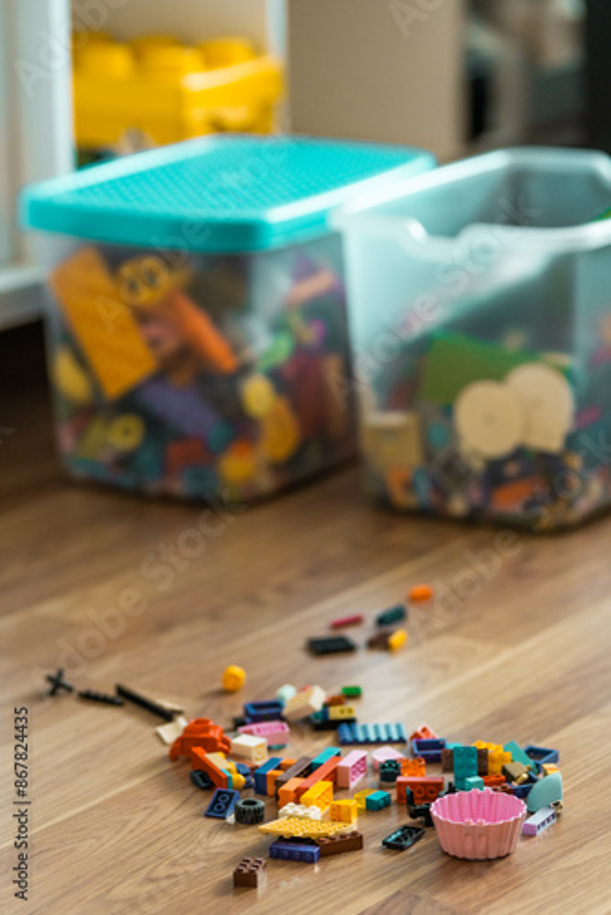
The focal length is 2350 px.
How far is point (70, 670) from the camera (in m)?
1.696
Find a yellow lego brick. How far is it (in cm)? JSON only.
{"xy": [101, 322], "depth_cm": 199.7}
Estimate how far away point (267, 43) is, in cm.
228.9
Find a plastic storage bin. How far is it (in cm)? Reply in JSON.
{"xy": [205, 310], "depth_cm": 195.6}
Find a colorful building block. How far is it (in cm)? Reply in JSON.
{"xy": [300, 828], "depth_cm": 147.8}
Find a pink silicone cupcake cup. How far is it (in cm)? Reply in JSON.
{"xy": [478, 824], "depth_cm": 145.5}
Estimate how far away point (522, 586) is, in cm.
182.0
